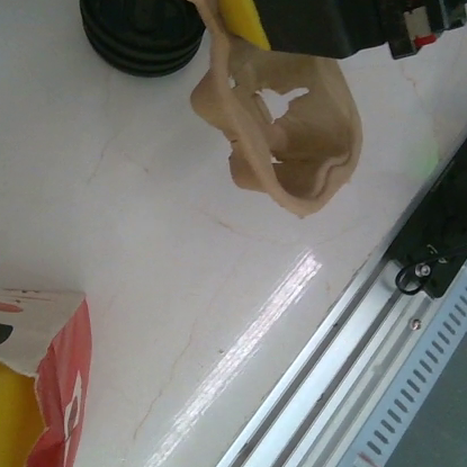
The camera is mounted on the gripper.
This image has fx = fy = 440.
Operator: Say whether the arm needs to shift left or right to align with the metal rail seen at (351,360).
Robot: Right.
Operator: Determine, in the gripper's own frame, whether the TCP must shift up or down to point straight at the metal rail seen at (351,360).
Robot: Down.
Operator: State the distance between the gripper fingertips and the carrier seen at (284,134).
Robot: 7.9 in.
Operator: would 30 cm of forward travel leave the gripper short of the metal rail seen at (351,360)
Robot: Nope.
